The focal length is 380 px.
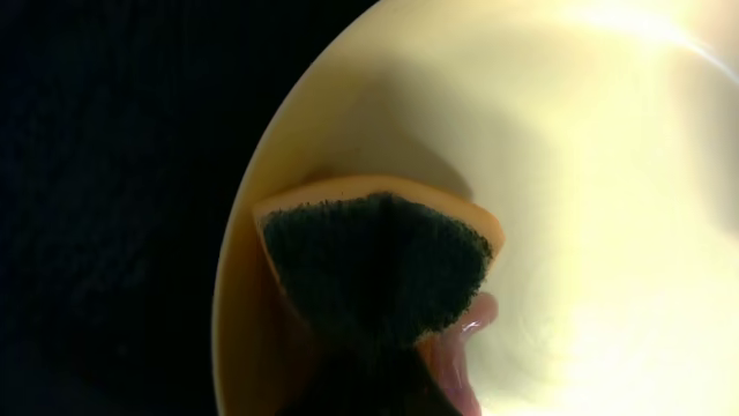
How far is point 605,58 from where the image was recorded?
102 mm

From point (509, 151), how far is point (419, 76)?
32 mm

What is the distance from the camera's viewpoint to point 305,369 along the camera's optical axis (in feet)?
0.312

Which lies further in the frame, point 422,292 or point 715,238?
point 715,238

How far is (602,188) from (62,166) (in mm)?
141

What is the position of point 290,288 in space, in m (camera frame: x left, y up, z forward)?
(0.019, -0.018, 0.085)

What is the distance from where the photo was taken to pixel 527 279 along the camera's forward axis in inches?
4.12

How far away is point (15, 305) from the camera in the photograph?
91 mm

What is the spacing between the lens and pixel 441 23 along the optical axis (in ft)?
0.318

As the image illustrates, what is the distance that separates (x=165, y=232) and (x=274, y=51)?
0.054 m

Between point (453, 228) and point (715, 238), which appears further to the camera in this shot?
point (715, 238)

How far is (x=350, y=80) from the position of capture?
96mm

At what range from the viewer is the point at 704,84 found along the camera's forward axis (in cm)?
10.5

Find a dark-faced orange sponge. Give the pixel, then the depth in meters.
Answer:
(375, 260), 0.085 meters

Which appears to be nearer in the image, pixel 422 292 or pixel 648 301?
pixel 422 292

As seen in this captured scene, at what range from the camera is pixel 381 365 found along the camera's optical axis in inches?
2.91

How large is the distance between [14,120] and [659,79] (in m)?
0.168

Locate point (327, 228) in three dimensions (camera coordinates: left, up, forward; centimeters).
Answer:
(1.0, -0.4, 8.6)
